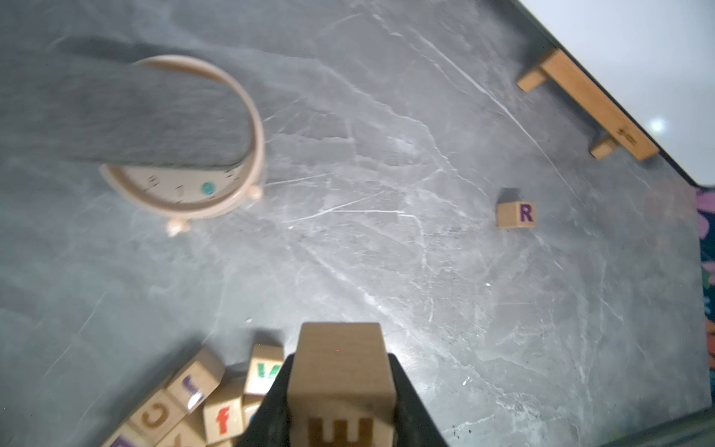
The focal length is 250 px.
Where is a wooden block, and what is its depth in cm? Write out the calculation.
Pixel: (346, 390)
Edges: (288, 384), (394, 384)
Size in the image = 394 - 288 = 106 px
Actual size: about 3.0 cm
Depth = focal length * actual size / size in the image = 250 * 3.0 / 106 = 7.1 cm
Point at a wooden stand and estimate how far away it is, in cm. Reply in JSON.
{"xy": [557, 67], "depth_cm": 29.8}
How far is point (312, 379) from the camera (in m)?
0.071
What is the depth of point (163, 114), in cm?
17.0
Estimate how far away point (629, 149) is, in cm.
33.0
